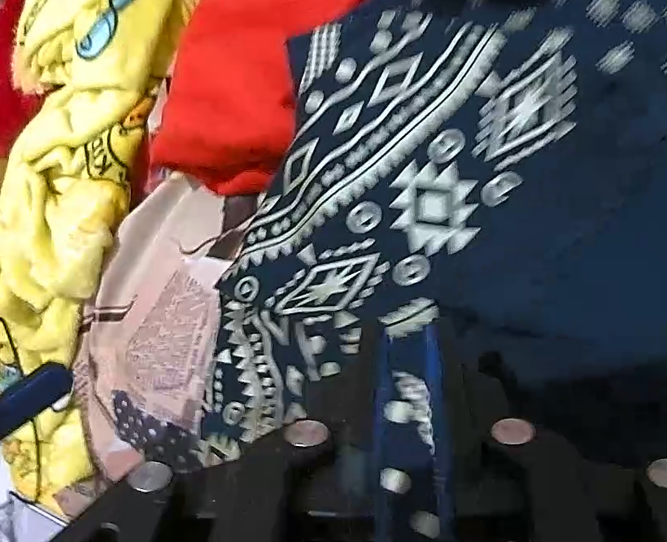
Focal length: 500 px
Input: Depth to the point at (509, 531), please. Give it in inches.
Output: 2.6 in.
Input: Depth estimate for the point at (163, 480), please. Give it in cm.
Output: 7.1 cm.
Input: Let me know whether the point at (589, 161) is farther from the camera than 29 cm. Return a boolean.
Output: False
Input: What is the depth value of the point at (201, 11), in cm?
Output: 32.9 cm.
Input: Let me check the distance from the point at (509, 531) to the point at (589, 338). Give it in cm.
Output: 9.1 cm.
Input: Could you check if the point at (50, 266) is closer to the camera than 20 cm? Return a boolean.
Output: False
